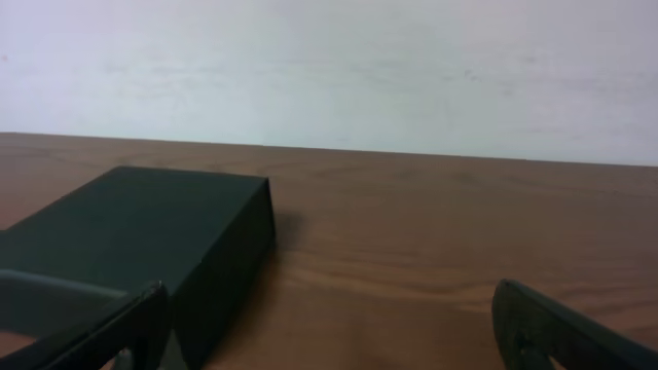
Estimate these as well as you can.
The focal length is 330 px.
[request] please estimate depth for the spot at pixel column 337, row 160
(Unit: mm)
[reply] Its depth is about 588mm.
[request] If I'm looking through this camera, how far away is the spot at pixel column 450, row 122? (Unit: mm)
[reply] Close to 576mm.
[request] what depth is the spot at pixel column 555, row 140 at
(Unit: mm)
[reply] The camera is 550mm from the spot at pixel column 555, row 140.
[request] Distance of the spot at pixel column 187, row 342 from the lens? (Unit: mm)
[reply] The depth is 245mm.
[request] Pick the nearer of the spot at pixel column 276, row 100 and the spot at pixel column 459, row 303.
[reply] The spot at pixel column 459, row 303 is closest.
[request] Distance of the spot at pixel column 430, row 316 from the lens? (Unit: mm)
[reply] It's roughly 300mm from the lens.
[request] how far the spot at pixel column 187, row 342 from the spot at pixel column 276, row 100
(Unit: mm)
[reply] I get 475mm.
